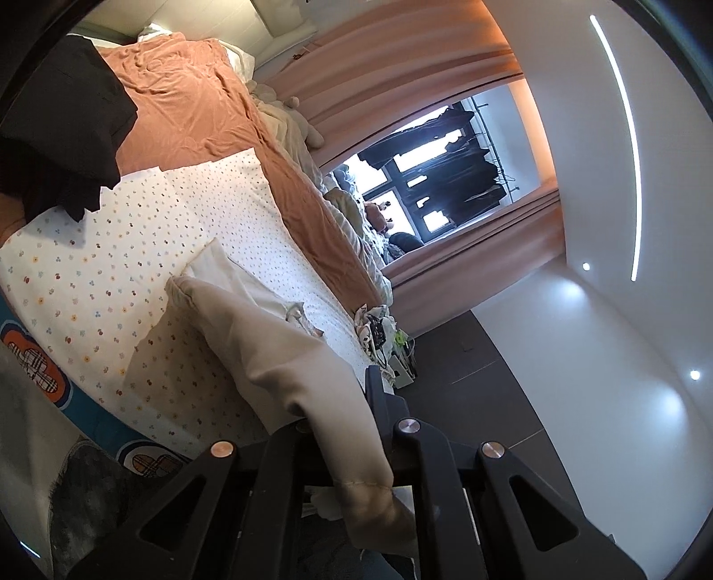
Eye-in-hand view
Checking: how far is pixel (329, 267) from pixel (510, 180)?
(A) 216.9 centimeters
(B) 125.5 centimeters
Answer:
A
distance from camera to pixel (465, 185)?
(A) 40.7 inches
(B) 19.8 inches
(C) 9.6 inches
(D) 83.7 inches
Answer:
D
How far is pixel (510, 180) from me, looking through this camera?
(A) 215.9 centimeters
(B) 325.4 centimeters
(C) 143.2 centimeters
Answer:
A
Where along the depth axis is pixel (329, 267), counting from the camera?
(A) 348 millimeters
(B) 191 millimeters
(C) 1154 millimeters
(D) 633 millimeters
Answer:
C
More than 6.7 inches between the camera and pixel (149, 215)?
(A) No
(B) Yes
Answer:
B
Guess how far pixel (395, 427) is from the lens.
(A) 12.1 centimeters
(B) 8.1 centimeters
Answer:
B
